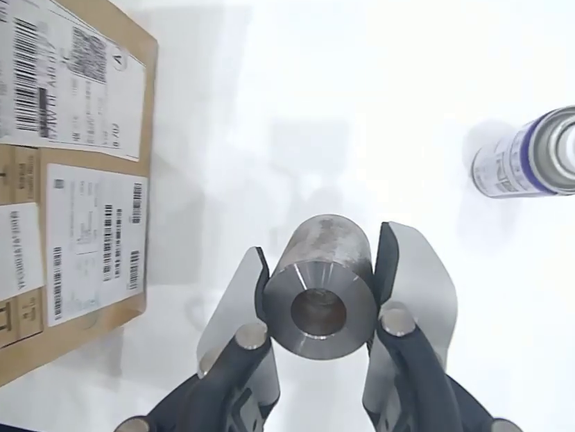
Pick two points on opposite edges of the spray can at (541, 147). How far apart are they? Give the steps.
Actual span ≈ 4.2 cm
Endpoints: (538, 118), (546, 196)
Span in the image = √((546 − 538)² + (196 − 118)²) = 78 px
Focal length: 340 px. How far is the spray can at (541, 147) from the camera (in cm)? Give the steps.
Depth = focal length × actual span / span in the image = 340 × 4.2 / 78 = 18.3 cm
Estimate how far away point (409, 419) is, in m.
0.070
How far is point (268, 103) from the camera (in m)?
0.268
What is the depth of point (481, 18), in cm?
24.4
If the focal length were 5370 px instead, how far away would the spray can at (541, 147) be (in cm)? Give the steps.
Depth = focal length × actual span / span in the image = 5370 × 4.2 / 78 = 289.2 cm
